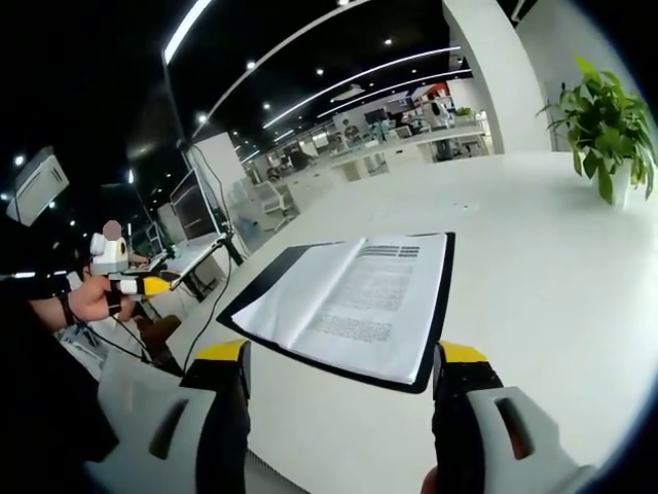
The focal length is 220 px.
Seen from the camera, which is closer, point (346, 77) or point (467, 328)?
point (467, 328)

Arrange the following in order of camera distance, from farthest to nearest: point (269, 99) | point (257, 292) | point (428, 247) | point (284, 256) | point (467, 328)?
point (269, 99), point (284, 256), point (257, 292), point (428, 247), point (467, 328)

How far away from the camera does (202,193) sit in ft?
1.884

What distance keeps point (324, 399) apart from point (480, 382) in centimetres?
19.0

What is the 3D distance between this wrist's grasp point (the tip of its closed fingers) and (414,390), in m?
0.126

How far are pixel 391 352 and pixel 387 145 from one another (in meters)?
2.867

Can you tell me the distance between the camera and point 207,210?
601 millimetres

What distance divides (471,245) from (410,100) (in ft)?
16.988

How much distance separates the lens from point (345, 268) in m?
0.426

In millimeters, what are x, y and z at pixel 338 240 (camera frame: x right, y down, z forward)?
(4, -31, 578)

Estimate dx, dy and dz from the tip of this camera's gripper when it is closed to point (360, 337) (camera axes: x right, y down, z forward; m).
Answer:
(0.026, 0.048, 0.139)

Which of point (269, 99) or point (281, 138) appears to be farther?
point (281, 138)

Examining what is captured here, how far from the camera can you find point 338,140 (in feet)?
16.240

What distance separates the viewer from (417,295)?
0.290m

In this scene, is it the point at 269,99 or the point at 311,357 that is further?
the point at 269,99

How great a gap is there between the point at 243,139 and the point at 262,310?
5.205 m

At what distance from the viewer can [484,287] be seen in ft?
0.831

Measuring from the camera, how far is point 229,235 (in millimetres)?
681

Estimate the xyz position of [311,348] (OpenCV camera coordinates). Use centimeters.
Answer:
(-3.6, 13.3, 27.8)

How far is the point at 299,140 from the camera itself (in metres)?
4.798

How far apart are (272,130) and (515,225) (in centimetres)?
548.6

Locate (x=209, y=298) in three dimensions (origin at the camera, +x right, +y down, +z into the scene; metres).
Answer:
(-0.402, 0.148, 0.587)

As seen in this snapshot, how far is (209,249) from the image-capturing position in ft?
1.949

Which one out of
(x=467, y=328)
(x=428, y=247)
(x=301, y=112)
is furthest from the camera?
(x=301, y=112)

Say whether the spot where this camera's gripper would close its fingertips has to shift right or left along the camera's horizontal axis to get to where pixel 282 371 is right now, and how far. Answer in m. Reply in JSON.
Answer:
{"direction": "left", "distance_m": 0.083}

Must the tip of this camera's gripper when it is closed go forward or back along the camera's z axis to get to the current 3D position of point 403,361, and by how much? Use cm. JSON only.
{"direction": "forward", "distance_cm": 8.2}

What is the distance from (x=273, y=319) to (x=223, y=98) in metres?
4.020
